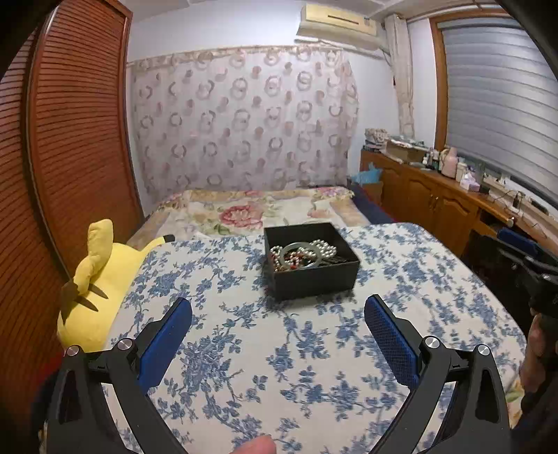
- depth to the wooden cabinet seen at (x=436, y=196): 123.0 centimeters.
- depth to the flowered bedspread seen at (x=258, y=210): 126.7 centimeters.
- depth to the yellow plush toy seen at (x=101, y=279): 43.5 centimeters.
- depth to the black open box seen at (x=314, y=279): 29.5 centimeters.
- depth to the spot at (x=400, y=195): 163.4 centimeters.
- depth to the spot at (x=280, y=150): 204.0 centimeters.
